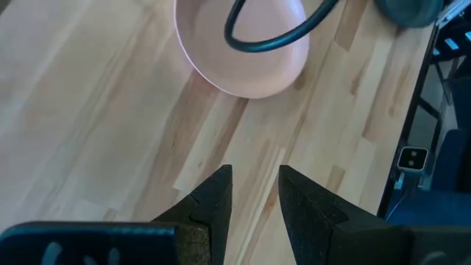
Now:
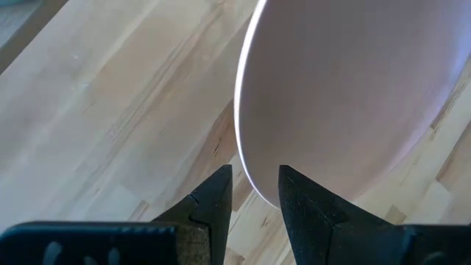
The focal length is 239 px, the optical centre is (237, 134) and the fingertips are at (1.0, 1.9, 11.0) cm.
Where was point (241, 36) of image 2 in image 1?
[177, 35]
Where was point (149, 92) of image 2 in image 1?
[96, 99]
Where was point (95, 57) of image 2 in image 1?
[30, 68]
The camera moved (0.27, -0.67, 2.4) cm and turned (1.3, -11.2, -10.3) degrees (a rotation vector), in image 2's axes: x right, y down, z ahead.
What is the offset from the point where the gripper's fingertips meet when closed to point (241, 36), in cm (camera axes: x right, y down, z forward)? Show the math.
Match in image 1: (177, 35)
Lens distortion: small
Corrected for the turn = (177, 35) rotated by (-1.3, 11.2, 10.3) degrees = (242, 39)
Disparity in y = 39 - 36 = 3 px, too small to triangulate
Estimated depth ≈ 29.2 cm
Right of the camera = (x - centre x) × depth / focal length = (241 - 237) × 29.2 / 239 = 0.5 cm
Down from the camera = (y - centre y) × depth / focal length = (36 - 134) × 29.2 / 239 = -12.0 cm
Offset = (right, down, depth) - fingertips = (0.5, -12.0, 29.2) - (1.0, 1.9, 11.0) = (-0.5, -13.9, 18.2) cm
Would the fingertips close on that exact spot? no
